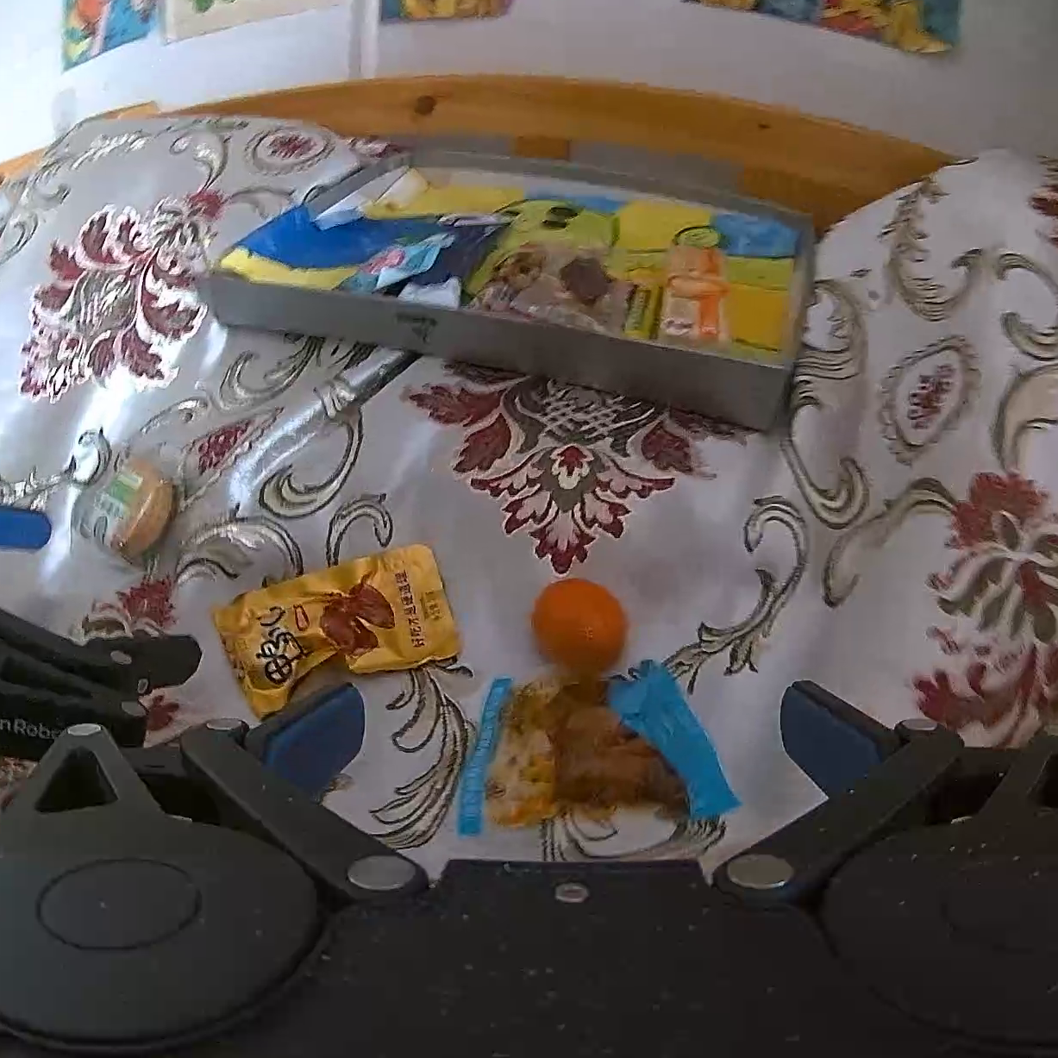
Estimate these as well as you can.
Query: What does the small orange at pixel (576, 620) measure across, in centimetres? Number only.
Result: 3.8
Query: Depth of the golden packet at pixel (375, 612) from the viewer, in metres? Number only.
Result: 0.259
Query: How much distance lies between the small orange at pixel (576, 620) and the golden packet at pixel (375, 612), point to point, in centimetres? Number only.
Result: 8.5
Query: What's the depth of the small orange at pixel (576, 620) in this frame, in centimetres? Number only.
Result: 24.3
